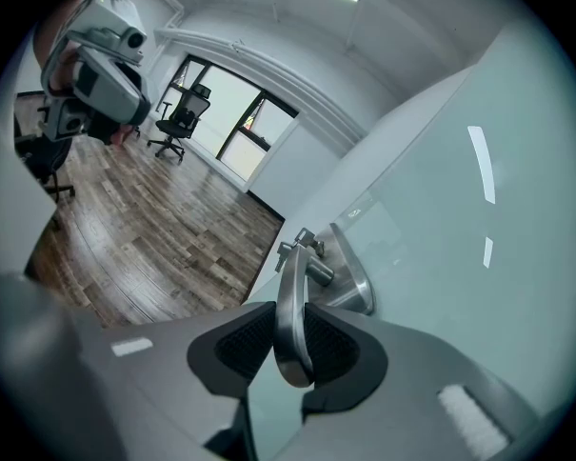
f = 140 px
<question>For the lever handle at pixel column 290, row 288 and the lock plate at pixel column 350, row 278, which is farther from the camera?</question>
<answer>the lock plate</answer>
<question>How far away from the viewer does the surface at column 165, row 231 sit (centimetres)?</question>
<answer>approx. 106.7 centimetres</answer>
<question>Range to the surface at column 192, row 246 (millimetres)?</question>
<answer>approx. 1213 millimetres</answer>
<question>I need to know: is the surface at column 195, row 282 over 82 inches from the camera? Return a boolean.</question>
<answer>false</answer>
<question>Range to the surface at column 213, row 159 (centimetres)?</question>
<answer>approx. 240.4 centimetres</answer>
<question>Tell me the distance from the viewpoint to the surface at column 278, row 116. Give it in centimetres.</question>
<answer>approx. 215.0 centimetres</answer>
